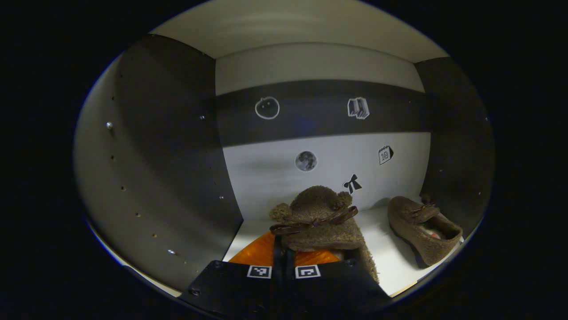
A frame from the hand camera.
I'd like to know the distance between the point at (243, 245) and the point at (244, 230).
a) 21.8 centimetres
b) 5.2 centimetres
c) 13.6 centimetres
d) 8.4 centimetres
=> b
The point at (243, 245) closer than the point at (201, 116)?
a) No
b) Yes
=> a
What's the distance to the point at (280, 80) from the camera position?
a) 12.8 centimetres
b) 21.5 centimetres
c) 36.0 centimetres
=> b
